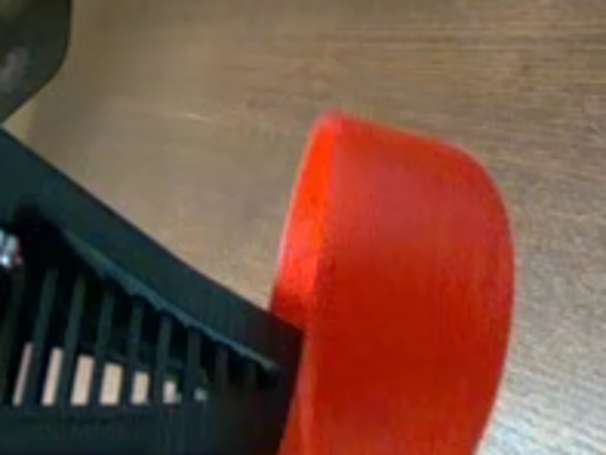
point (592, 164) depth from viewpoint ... 0.273 m.
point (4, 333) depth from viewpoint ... 0.144 m.
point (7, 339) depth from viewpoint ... 0.144 m.
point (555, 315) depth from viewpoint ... 0.271 m.
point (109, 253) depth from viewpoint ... 0.153 m.
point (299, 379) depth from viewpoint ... 0.135 m.
